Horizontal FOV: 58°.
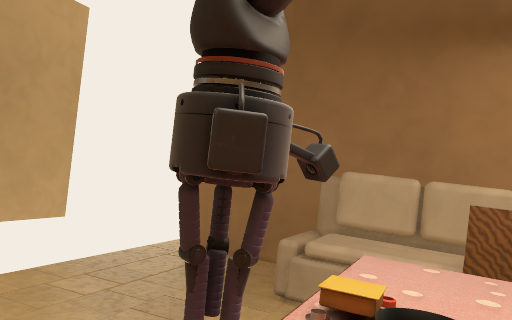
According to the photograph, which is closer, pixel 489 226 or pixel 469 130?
pixel 489 226

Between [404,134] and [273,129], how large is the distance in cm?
456.0

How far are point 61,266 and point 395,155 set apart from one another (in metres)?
3.291

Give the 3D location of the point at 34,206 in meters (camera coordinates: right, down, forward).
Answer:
(-2.915, 0.612, 6.065)

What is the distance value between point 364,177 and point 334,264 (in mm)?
960

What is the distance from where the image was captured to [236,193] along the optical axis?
5302mm

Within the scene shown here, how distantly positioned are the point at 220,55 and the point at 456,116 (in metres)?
4.574

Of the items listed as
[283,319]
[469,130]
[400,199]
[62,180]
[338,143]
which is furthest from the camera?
[62,180]

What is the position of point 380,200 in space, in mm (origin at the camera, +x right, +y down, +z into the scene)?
(1119, 364, 4140)

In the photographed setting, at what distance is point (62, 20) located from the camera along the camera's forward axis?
616.3 cm

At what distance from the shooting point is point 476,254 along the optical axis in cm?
221.9

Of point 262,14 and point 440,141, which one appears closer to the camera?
point 262,14

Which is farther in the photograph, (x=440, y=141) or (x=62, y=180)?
(x=62, y=180)

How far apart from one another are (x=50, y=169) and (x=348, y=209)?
4.159 meters

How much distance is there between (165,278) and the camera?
397.4 centimetres

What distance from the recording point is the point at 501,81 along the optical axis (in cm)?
428.8

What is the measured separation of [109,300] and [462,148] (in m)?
3.393

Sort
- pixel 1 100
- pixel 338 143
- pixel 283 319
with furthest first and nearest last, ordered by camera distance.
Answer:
pixel 1 100 → pixel 338 143 → pixel 283 319

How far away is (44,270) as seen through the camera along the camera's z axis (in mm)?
3792

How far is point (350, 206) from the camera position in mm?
4243

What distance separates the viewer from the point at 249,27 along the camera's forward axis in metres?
0.296

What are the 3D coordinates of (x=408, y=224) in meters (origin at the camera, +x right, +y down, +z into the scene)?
(1.336, 0.565, 4.037)

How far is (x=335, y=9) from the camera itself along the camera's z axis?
4.949 m
